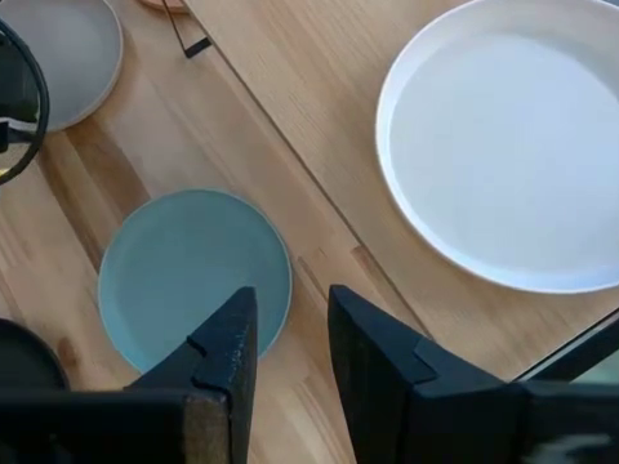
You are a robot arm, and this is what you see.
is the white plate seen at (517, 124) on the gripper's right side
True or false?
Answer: true
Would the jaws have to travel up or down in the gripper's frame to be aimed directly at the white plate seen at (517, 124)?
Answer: up
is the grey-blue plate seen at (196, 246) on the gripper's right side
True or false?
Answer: false
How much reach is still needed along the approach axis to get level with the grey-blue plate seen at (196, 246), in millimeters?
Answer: 294
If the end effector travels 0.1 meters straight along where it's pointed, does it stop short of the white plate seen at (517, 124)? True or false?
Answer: true
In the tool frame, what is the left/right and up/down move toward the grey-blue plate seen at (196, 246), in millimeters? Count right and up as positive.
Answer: [-69, -105]
